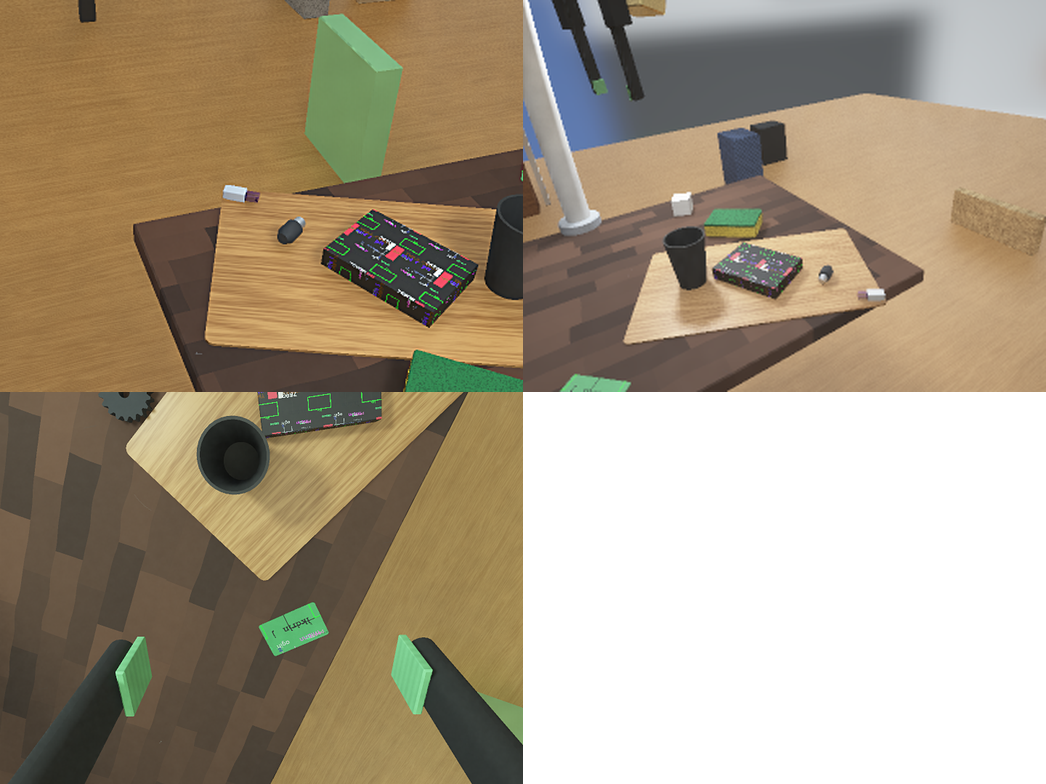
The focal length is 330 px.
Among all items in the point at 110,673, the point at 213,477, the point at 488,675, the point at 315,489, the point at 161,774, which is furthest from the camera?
the point at 488,675

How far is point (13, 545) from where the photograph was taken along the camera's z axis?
1.442 feet

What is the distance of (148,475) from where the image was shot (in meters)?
0.406

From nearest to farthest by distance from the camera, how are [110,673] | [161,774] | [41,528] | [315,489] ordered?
[110,673] → [315,489] → [41,528] → [161,774]

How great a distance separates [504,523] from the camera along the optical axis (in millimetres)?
1159

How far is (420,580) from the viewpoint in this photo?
1234mm

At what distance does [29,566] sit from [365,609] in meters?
1.106

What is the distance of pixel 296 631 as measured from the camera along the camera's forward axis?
466mm

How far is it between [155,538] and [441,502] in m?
1.071

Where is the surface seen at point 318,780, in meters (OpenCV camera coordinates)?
(0.271, 0.912, 1.557)

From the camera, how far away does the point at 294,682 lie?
0.493 m

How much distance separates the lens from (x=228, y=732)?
0.527 meters

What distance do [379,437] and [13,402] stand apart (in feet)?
1.410

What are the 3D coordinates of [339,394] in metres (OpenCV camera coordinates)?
(0.083, -0.206, 0.350)

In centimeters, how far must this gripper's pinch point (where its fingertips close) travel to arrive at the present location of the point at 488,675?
160.1

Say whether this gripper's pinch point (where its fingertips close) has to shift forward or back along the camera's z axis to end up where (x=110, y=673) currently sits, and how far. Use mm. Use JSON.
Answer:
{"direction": "back", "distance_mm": 17}

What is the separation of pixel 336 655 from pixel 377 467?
1.054 meters

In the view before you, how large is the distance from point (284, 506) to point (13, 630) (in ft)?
1.420

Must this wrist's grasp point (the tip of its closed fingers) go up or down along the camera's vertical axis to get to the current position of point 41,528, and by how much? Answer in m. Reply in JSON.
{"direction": "up", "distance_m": 0.098}

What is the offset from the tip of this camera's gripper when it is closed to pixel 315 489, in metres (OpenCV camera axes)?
(0.063, -0.141, 0.304)

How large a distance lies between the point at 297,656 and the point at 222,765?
0.241 meters

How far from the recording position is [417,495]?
113.8cm

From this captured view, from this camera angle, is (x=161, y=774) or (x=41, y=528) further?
(x=161, y=774)

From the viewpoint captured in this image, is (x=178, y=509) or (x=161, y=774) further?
(x=161, y=774)

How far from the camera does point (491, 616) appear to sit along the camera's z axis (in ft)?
4.170

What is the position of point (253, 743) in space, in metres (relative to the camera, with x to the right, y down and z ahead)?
(-0.012, 0.251, 0.532)

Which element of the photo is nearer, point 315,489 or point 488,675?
point 315,489
